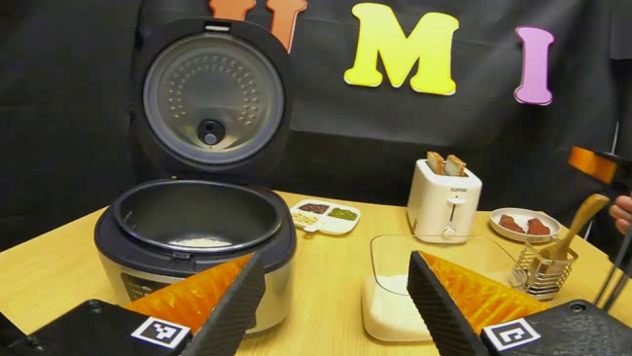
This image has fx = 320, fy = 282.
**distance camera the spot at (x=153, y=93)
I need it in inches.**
14.3

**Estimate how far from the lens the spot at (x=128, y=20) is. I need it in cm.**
75.9

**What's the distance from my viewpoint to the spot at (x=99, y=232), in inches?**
10.7

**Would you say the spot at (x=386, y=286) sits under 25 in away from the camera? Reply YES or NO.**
YES

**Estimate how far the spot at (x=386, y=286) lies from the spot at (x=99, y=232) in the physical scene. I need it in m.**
0.374

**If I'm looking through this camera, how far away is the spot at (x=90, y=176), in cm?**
81.6

